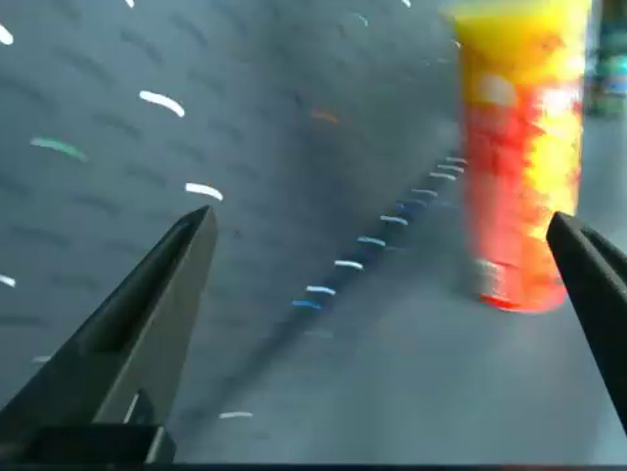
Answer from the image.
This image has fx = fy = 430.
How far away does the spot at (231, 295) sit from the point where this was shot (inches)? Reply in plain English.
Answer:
The camera sees the spot at (231, 295) at a depth of 10.2 inches.
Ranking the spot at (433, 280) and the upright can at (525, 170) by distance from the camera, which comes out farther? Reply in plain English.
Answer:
In this photo, of the spot at (433, 280) and the upright can at (525, 170), the more distant one is the spot at (433, 280).
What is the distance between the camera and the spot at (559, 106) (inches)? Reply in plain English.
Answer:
From the lens, the spot at (559, 106) is about 9.4 inches away.
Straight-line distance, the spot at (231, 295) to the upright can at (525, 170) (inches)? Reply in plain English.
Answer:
Going straight from the spot at (231, 295) to the upright can at (525, 170) covers 7.6 inches.
